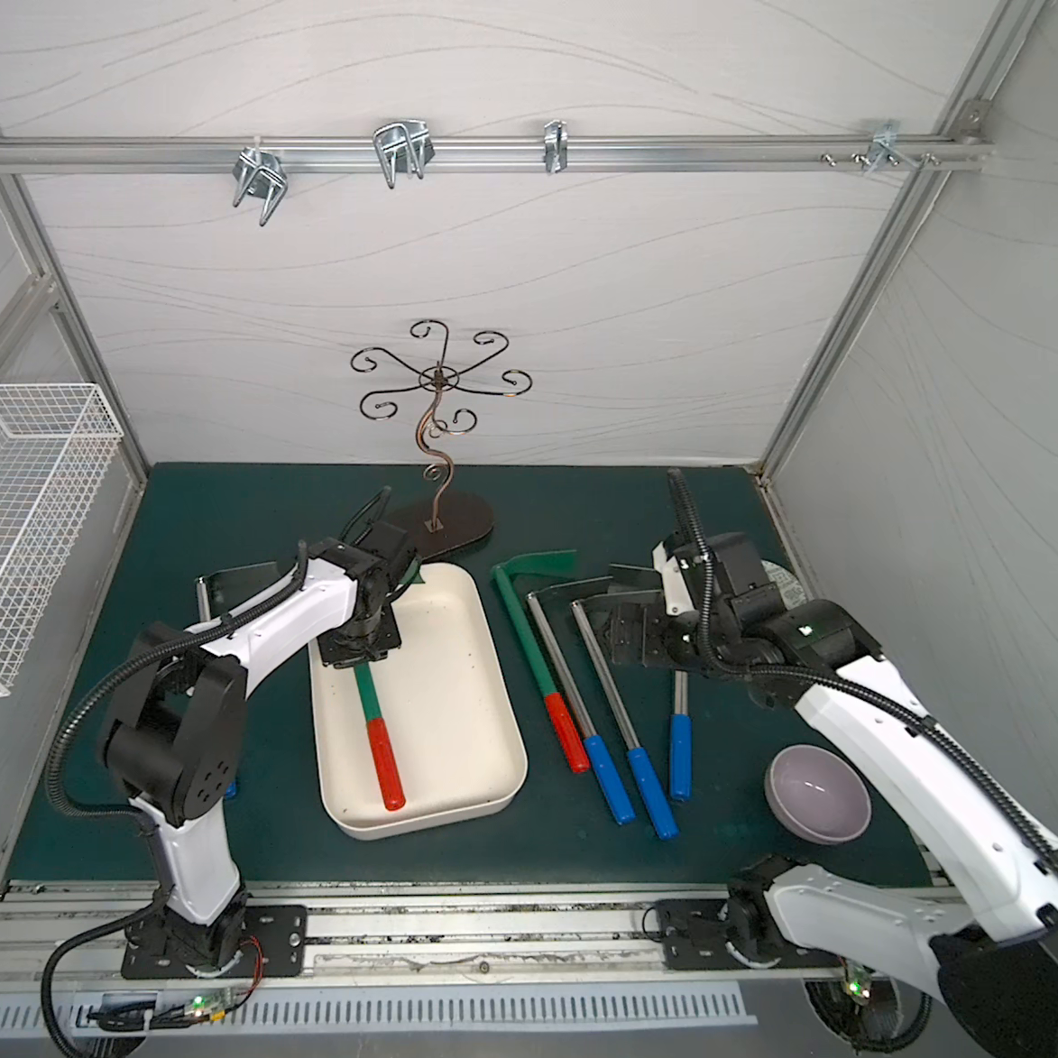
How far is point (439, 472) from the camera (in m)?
1.036
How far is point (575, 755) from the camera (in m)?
0.877
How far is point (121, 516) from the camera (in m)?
1.208
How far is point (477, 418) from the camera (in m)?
0.837
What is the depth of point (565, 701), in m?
0.932
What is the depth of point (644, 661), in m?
0.679
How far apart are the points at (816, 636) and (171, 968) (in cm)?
74.9
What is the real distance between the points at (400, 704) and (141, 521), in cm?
59.6
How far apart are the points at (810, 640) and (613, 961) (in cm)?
47.0
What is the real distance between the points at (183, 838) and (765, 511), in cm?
107.7
